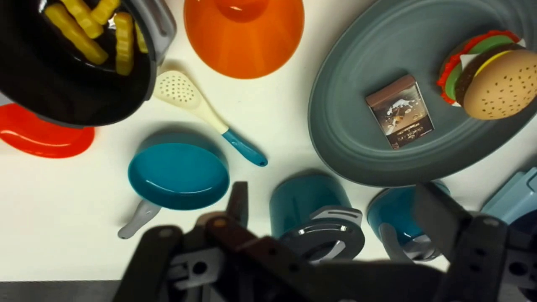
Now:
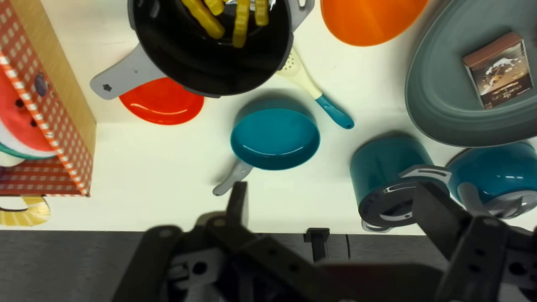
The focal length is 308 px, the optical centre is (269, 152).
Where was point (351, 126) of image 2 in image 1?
[265, 163]
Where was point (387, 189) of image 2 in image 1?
[302, 231]
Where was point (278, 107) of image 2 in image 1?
[178, 141]
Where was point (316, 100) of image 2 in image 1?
[223, 135]
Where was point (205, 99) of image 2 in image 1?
[96, 130]
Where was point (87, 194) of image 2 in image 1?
out of view
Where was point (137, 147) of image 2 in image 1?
[20, 183]
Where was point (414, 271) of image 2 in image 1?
on the gripper
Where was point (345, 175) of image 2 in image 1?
[264, 215]
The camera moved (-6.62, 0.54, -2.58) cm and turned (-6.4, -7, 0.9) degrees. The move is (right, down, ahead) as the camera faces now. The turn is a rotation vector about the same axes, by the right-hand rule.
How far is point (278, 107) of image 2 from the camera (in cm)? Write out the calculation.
In image 1: (178, 141)
Lens distortion: small
Corrected for the turn = (178, 141) rotated by (6.4, 7, -0.9) degrees = (217, 108)
Disparity in x = 217 - 278 = -61 px
Pixels from centre = 217 - 269 = -52 px
Depth = (focal length * move right - pixels from centre * move ahead) / disparity = (308 * (-6.62) - (-52) * (-2.58)) / (-61) = (-2038.96 - 134.16) / (-61) = -2173.12 / (-61) = 35.6 cm
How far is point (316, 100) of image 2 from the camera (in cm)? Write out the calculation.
In image 1: (223, 135)
Lens distortion: small
Corrected for the turn = (223, 135) rotated by (6.4, 7, -0.9) degrees = (260, 101)
Disparity in x = 260 - 316 = -56 px
Pixels from centre = 260 - 269 = -9 px
Depth = (focal length * move right - pixels from centre * move ahead) / disparity = (308 * (-6.62) - (-9) * (-2.58)) / (-56) = (-2038.96 - 23.22) / (-56) = -2062.18 / (-56) = 36.8 cm
